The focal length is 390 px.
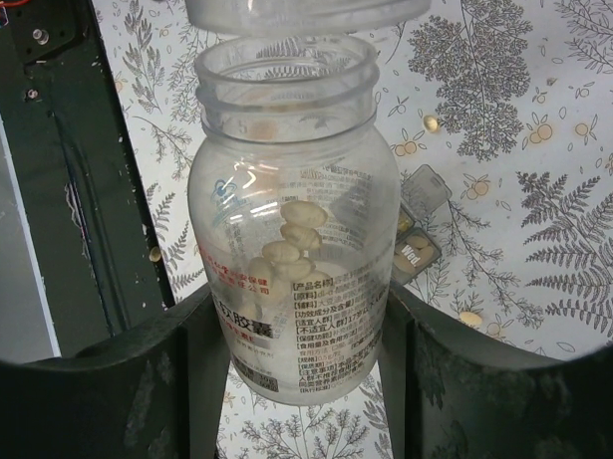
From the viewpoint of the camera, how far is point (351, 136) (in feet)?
0.268

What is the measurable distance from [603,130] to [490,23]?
0.374ft

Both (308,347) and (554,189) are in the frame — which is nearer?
(308,347)

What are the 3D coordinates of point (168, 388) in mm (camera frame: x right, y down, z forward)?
(-27, 32, 77)

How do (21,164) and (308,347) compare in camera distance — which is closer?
(308,347)

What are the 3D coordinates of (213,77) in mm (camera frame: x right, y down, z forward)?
(-18, -30, 76)

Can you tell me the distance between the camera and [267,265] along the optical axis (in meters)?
0.086

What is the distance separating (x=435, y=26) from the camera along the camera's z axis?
30.4cm

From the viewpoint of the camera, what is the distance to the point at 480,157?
0.294 meters

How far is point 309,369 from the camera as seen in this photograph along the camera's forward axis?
0.102 meters

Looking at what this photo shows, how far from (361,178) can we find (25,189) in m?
0.412

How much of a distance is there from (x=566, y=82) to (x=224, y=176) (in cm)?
30.3

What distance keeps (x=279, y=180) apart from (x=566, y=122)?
28.8 cm

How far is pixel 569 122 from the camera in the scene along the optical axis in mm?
281

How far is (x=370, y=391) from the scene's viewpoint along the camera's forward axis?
0.306m

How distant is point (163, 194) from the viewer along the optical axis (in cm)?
35.0

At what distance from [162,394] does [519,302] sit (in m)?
0.281

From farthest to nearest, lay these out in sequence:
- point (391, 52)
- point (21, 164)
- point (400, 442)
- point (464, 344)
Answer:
point (21, 164), point (391, 52), point (400, 442), point (464, 344)

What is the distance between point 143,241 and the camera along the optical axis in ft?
1.152

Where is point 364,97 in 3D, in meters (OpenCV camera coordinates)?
(0.012, -0.027, 0.081)

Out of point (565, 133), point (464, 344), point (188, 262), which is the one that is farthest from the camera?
point (188, 262)

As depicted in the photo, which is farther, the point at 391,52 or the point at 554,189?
the point at 391,52

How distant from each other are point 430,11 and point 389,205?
0.916ft
